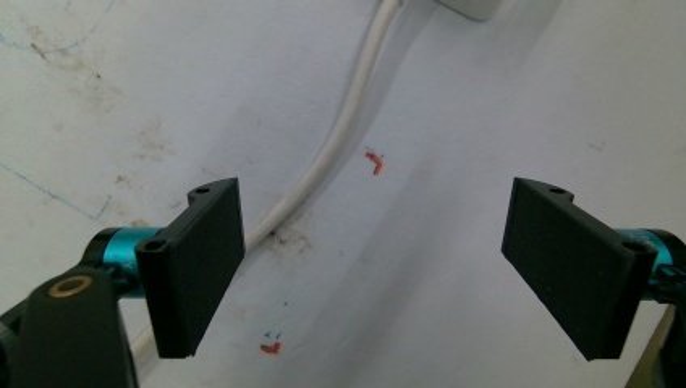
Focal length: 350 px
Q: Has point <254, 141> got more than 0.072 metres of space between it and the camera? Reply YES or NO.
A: YES
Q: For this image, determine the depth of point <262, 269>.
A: approx. 0.161 metres
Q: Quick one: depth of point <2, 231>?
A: approx. 0.166 metres
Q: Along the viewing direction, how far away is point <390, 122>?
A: approx. 0.164 metres
